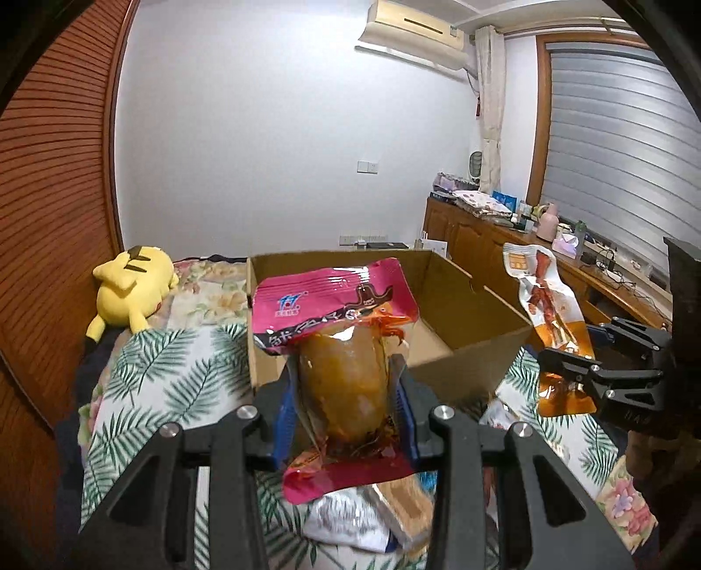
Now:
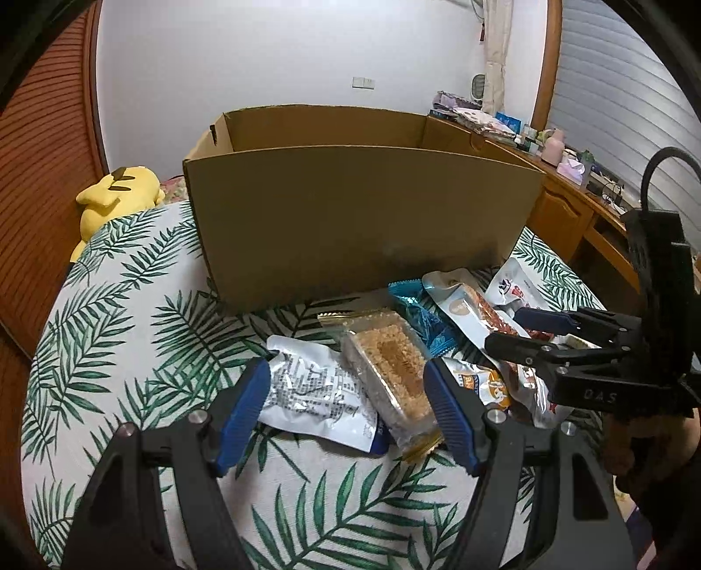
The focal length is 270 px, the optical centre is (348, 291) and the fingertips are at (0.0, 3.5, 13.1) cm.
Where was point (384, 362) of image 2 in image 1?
[395, 499]
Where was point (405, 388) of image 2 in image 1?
[408, 514]
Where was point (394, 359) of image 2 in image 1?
[401, 497]
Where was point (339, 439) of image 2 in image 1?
[365, 546]
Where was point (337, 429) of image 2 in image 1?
[363, 540]
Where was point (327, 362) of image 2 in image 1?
[356, 498]
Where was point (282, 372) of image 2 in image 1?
[326, 507]
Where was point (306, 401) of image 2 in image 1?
[343, 525]
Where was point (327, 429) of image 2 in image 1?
[357, 541]
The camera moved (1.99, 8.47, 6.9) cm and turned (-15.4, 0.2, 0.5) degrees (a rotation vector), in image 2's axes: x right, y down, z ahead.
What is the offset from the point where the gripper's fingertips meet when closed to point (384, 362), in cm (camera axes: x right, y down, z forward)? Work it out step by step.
Match in image 1: (395, 499)
Lens distortion: too large to triangulate
Depth ≈ 15.0 cm
Right of the camera ≈ 2.1 cm
Down from the camera ≈ 4.1 cm
Offset = (right, down, depth) − fingertips = (2.1, 4.1, 15.0) − (0.0, 3.5, 13.1) = (2.1, 0.6, 1.9) cm
Would the fingertips close on that exact spot? no
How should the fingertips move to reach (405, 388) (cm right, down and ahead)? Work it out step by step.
Match in image 1: (408, 514)
Lens distortion: too large to triangulate
Depth ≈ 14.0 cm
Right of the camera ≈ 3.2 cm
Down from the camera ≈ 5.4 cm
Offset = (right, down, depth) − fingertips = (3.2, 5.4, 14.0) − (0.0, 3.5, 13.1) = (3.2, 1.9, 0.9) cm
Would the fingertips close on that exact spot? no
